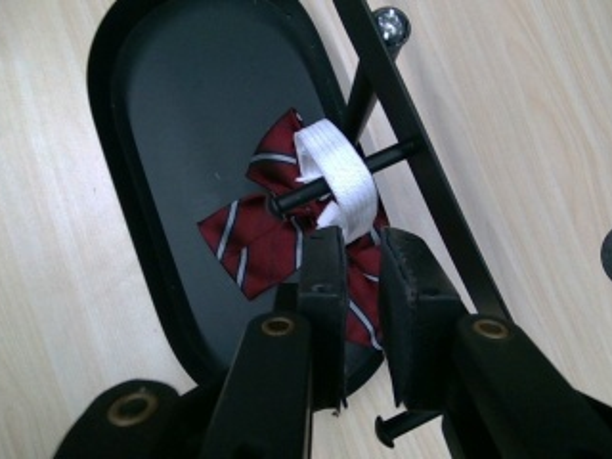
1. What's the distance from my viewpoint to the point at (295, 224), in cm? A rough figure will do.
about 27 cm
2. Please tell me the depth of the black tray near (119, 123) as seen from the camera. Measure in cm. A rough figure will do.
about 29 cm
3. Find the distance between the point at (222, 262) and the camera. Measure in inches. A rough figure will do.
about 11 in
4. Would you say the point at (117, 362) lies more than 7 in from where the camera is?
yes
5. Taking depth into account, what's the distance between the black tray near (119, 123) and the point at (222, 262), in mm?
about 121 mm
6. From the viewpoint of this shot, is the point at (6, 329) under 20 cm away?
no
